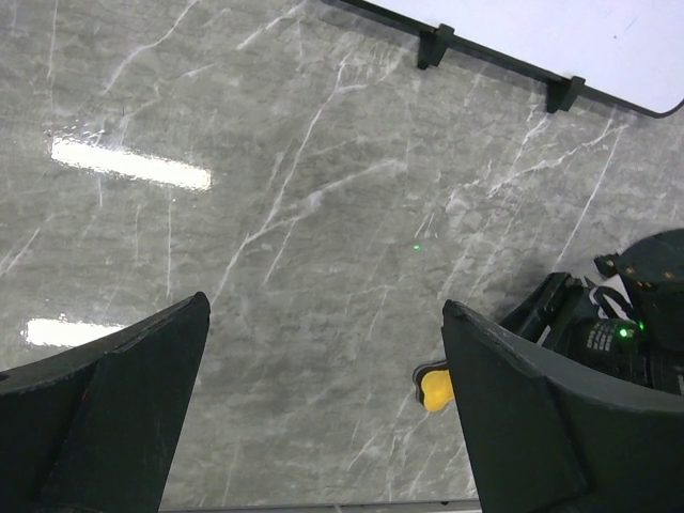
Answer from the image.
Q1. Say which is more distant from the camera: the spot at pixel (274,408) or the spot at pixel (671,169). Answer in JSON.
A1. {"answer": "spot at pixel (671,169)"}

Q2. Say which is more distant from the camera: the spot at pixel (637,201) or the spot at pixel (162,235). Answer in JSON.
A2. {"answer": "spot at pixel (637,201)"}

Q3. Say which is more distant from the camera: the spot at pixel (433,124) or the spot at pixel (114,218). Answer in JSON.
A3. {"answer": "spot at pixel (433,124)"}

Q4. Can you tell if the spot at pixel (212,263) is more than 60 cm away from the camera? Answer in JSON.
A4. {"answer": false}

Q5. What's the as-the-crow-flies distance from the spot at pixel (114,218) to the spot at pixel (433,124) (centimeters)? Answer in JSON.
A5. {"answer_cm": 27.8}

